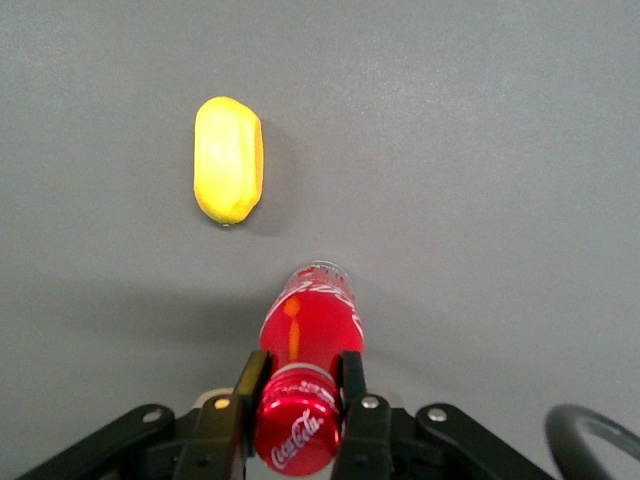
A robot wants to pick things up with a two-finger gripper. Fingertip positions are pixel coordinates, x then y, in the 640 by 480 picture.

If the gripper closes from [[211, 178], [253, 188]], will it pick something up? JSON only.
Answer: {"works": false, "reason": "too_narrow"}

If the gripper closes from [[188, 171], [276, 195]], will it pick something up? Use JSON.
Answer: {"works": true}

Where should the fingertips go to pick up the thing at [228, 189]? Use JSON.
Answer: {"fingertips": [[190, 160], [280, 169]]}

